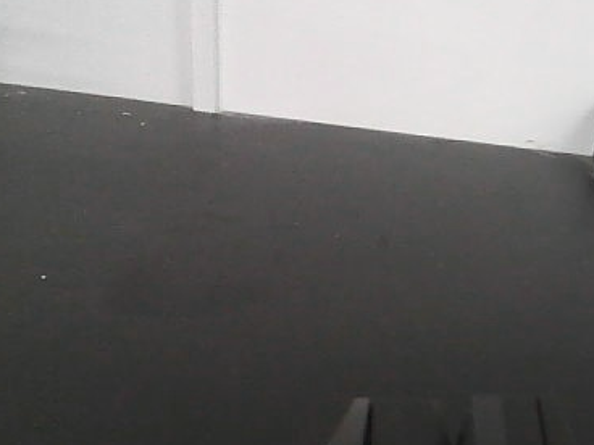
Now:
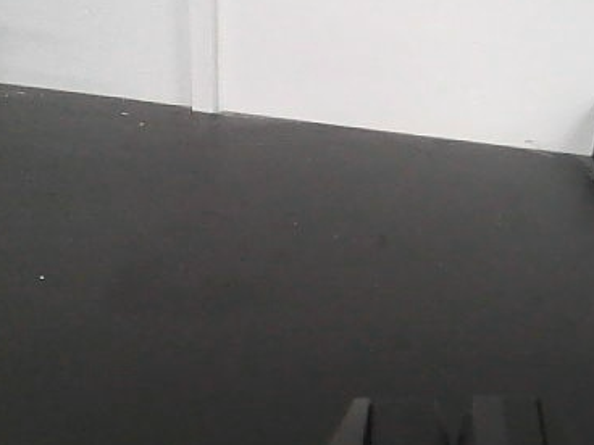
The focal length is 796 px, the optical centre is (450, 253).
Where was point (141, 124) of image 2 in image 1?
[141, 124]
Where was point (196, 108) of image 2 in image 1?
[197, 108]
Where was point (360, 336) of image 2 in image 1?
[360, 336]
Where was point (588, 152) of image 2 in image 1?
[589, 152]
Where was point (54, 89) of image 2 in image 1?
[55, 89]
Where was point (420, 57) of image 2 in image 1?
[421, 57]
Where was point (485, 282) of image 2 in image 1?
[485, 283]
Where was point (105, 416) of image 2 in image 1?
[104, 416]
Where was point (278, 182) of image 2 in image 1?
[278, 182]
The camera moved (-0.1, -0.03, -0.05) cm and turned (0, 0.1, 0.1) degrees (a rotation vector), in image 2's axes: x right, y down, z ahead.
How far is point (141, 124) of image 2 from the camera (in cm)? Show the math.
Same point in image 1: (141, 124)
Lens distortion: small
Corrected for the turn = (141, 124) rotated by (0, -0.1, -0.1) degrees = (139, 124)
Parallax in x = 139 - 141 = -2 px, too small to triangulate
Depth: about 79.9 cm
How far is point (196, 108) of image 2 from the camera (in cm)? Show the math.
Same point in image 1: (197, 108)
Lens distortion: small
Corrected for the turn = (197, 108) rotated by (0, -0.1, -0.1) degrees = (195, 108)
Parallax in x = 195 - 196 = -1 px, too small to triangulate
Depth: about 87.6 cm
